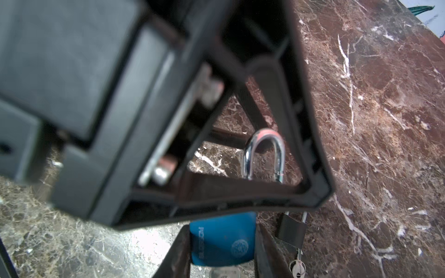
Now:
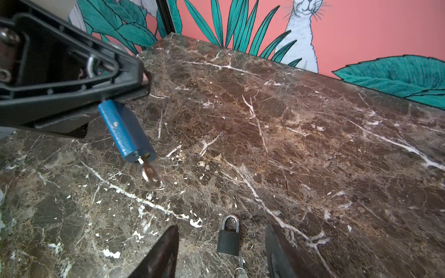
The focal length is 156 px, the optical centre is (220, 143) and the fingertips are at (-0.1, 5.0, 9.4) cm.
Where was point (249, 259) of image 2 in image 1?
[308, 252]
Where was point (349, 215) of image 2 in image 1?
[424, 238]
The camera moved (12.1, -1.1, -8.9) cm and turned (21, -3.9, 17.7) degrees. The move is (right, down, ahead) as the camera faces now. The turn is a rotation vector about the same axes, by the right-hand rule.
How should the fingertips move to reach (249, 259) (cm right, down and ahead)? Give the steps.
In image 1: (308, 252)
Lens distortion: small
Corrected for the turn = (308, 252) rotated by (-21, 3.9, -17.7) degrees = (419, 326)
Parallax in x = 419 − 249 = 170 px
Pixels from centre = 419 − 220 = 199 px
Depth = (focal length × move right − pixels from centre × move ahead) / parallax = (156 × 12.1 − 199 × (-8.9)) / 170 = (1887.6 − (-1771.1)) / 170 = 3658.7 / 170 = 21.5 cm
Right of the camera ≈ 4.0 cm
Down from the camera ≈ 14.9 cm
Offset = (right, down, depth) − fingertips = (4.0, 14.9, 21.5) − (-0.1, 5.0, 9.4) = (4.1, 9.9, 12.1) cm
Between the fingers? no
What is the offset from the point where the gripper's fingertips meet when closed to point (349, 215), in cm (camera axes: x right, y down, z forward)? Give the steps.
In image 1: (424, 238)
Lens distortion: small
Corrected for the turn = (424, 238) rotated by (-21, 3.9, -17.7) degrees = (564, 250)
Parallax in x = 564 − 349 = 215 px
Pixels from centre = 564 − 220 = 344 px
Depth = (focal length × move right − pixels from centre × move ahead) / parallax = (156 × 12.1 − 344 × (-8.9)) / 215 = (1887.6 − (-3061.6)) / 215 = 4949.2 / 215 = 23.0 cm
Right of the camera ≈ 19.2 cm
Down from the camera ≈ 9.8 cm
Offset = (right, down, depth) − fingertips = (19.2, 9.8, 23.0) − (-0.1, 5.0, 9.4) = (19.3, 4.8, 13.6) cm
Between the fingers? no
